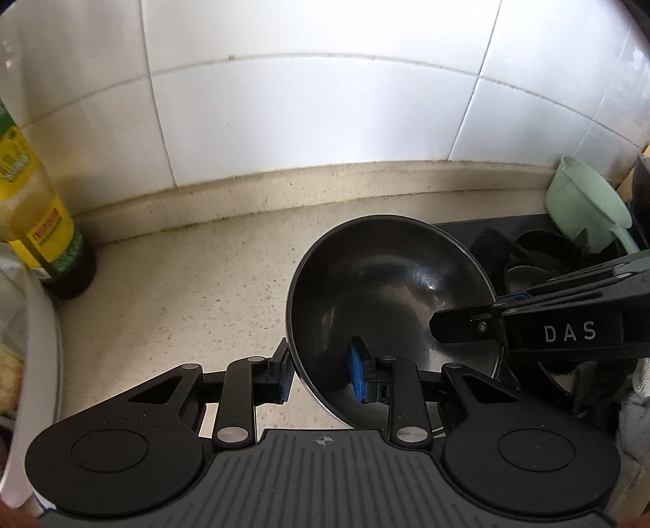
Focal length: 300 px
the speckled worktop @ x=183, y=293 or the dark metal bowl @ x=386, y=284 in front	the dark metal bowl
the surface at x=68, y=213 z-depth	20.2 centimetres
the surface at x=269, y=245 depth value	29.0 centimetres
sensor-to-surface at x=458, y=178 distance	35.4 centimetres
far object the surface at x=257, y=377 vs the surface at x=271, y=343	the surface at x=271, y=343
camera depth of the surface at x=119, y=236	27.7 centimetres
